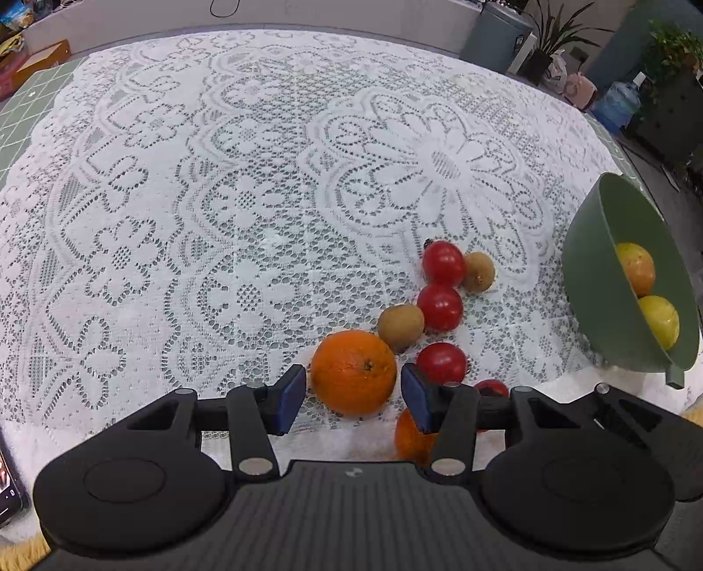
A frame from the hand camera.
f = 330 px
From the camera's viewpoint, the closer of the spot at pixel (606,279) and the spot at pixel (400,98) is the spot at pixel (606,279).
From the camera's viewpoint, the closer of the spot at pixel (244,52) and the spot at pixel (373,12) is the spot at pixel (244,52).
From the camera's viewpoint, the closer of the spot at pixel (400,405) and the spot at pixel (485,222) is the spot at pixel (400,405).
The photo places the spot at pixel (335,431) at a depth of 17 centimeters.
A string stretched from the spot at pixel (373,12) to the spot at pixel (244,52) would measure 133 centimeters.
